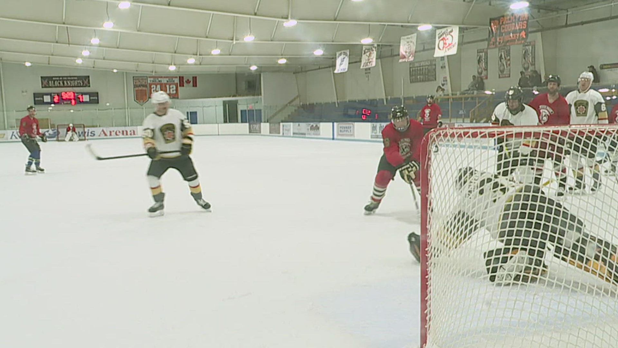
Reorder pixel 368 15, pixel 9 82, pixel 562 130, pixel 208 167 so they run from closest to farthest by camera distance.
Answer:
pixel 562 130 < pixel 208 167 < pixel 368 15 < pixel 9 82

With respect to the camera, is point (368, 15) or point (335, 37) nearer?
point (368, 15)

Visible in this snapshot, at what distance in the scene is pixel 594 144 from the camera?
2363 mm

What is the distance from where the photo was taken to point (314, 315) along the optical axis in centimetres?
270

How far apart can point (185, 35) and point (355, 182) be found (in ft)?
35.9

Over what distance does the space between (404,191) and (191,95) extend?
27.2m

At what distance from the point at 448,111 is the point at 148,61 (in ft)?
44.9

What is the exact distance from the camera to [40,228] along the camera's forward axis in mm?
5023

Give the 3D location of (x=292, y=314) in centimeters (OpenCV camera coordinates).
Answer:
(-8, 71, 271)

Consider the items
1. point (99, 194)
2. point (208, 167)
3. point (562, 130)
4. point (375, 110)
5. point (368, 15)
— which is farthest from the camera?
point (375, 110)

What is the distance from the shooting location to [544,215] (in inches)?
98.9

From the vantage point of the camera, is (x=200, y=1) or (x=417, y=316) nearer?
(x=417, y=316)

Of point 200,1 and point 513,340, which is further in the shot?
point 200,1

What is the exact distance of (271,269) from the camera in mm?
3498

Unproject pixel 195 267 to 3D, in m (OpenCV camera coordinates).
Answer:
(-0.76, 0.62, 3.61)

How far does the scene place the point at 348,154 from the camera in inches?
517

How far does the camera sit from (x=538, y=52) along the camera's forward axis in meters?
16.9

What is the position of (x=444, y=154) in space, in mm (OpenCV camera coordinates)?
(560, -79, 2230)

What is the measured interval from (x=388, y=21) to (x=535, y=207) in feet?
42.7

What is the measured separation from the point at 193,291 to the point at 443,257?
1.50 meters

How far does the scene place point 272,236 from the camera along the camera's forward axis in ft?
14.6

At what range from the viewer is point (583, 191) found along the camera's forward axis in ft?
8.98

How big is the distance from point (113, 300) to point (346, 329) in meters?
1.34
